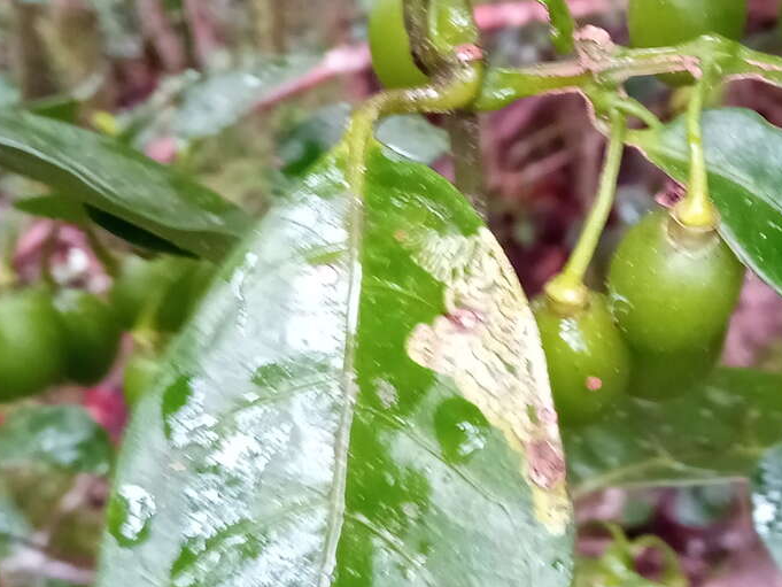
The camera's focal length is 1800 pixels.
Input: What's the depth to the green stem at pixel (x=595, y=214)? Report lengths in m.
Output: It's about 0.209 metres away.
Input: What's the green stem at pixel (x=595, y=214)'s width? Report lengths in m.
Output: Somewhere near 0.002 metres.
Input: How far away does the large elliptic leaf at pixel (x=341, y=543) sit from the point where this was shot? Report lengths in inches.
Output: It's 7.0 inches away.
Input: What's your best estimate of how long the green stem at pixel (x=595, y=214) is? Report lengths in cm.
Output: Around 2.1 centimetres long.
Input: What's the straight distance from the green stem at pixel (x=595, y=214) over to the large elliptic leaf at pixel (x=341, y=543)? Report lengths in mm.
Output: About 53 millimetres apart.
